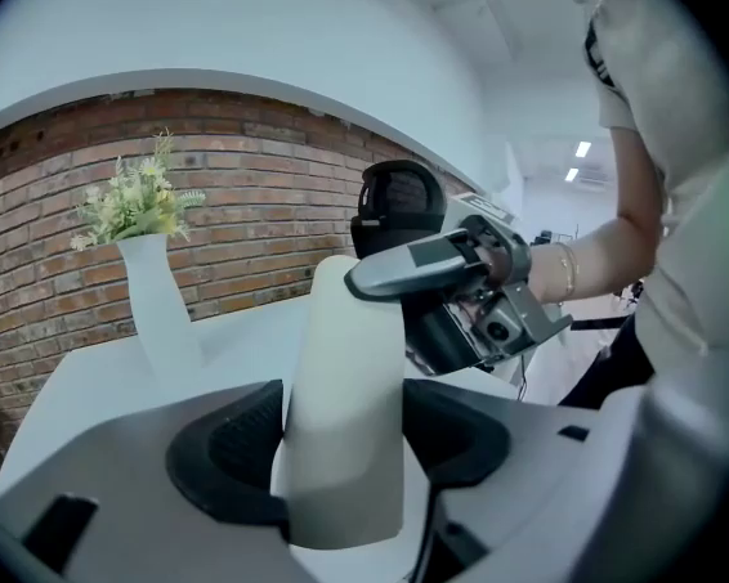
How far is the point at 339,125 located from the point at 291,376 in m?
0.94

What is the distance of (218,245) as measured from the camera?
50.5 centimetres

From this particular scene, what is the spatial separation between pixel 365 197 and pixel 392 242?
0.15 metres

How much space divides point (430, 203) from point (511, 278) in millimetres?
389

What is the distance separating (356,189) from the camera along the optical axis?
2.734ft

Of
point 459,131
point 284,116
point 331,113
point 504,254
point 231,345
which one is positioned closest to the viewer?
point 504,254

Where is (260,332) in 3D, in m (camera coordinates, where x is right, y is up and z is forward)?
(-0.232, -0.095, 0.397)

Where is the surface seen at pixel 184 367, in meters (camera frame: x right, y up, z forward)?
(-0.286, -0.127, 0.228)

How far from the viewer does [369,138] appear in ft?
2.63

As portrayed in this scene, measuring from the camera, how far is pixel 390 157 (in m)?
0.93

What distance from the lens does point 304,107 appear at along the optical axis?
552 mm

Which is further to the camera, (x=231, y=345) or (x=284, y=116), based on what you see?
(x=284, y=116)

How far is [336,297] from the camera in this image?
0.362ft

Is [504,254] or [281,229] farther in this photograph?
[281,229]

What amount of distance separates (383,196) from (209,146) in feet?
1.84

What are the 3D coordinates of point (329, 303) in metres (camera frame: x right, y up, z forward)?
(-0.020, -0.007, 0.108)

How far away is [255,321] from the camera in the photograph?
44.2 centimetres

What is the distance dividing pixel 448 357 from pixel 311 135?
851mm

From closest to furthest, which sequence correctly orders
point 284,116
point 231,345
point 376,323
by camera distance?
point 376,323 → point 231,345 → point 284,116

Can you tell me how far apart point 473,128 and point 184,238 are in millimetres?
2215

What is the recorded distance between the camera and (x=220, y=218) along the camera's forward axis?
0.49 meters

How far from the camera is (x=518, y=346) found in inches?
5.03

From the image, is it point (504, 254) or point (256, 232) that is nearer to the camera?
point (504, 254)
